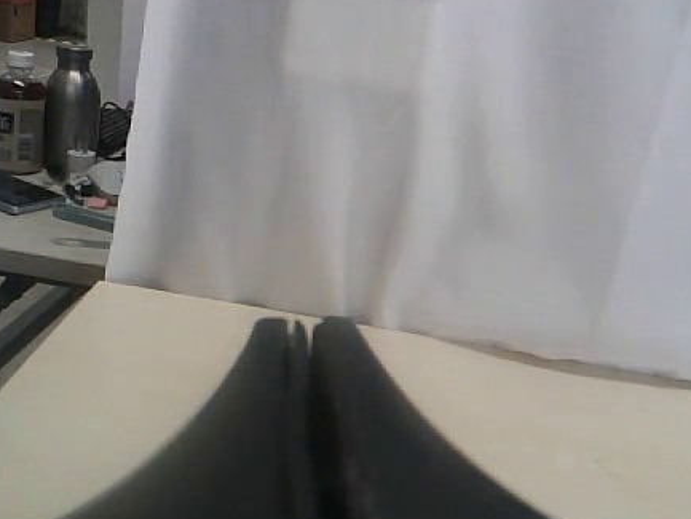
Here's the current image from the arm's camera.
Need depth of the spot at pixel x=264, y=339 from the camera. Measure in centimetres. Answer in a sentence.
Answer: The scene depth at the spot at pixel x=264, y=339 is 10.9 cm.
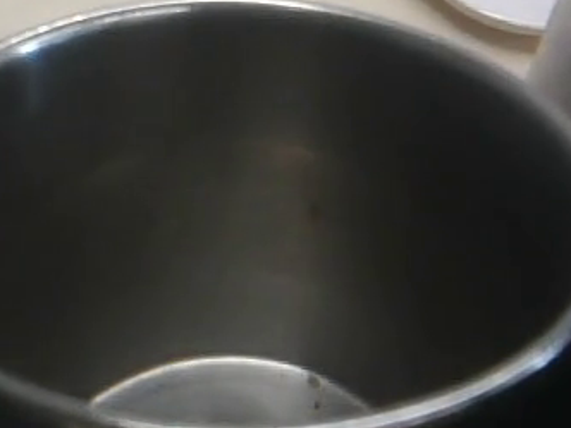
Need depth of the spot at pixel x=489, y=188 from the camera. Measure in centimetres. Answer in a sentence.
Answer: The scene depth at the spot at pixel x=489, y=188 is 11.5 cm.
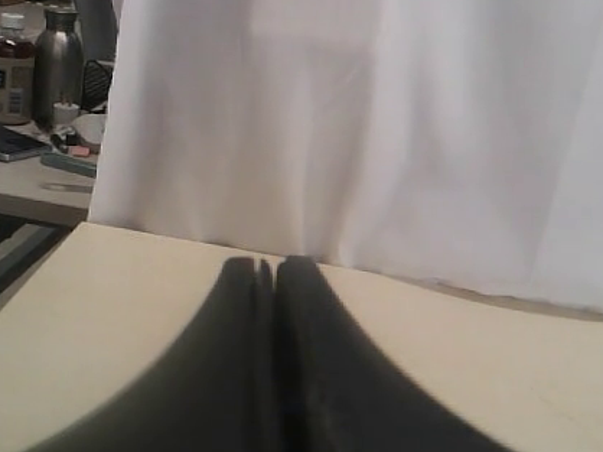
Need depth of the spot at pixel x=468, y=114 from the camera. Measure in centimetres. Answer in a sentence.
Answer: The scene depth at the spot at pixel x=468, y=114 is 64.1 cm.
